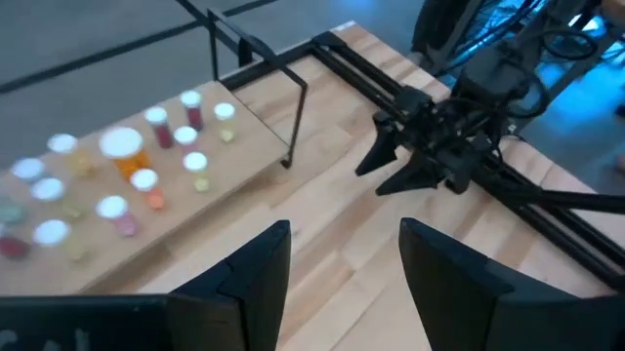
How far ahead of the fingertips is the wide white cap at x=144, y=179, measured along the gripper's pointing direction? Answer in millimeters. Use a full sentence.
Moving straight along its axis, the tool tip reaches the level of the wide white cap at x=144, y=179 after 247mm.
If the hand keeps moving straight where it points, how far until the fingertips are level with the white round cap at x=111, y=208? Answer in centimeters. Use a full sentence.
Looking down the gripper's axis, the fingertips are behind the white round cap at x=111, y=208 by 21.3cm.
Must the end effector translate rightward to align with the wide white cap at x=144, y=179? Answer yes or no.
No
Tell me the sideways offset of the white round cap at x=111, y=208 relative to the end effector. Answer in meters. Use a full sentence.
Compared with the fingertips, the white round cap at x=111, y=208 sits off to the side by 0.233m to the left.
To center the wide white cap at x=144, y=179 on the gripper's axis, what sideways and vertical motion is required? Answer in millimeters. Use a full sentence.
In the gripper's frame, pointing the fingers straight at the wide white cap at x=144, y=179 calls for a shift of 211mm to the left and 71mm down.
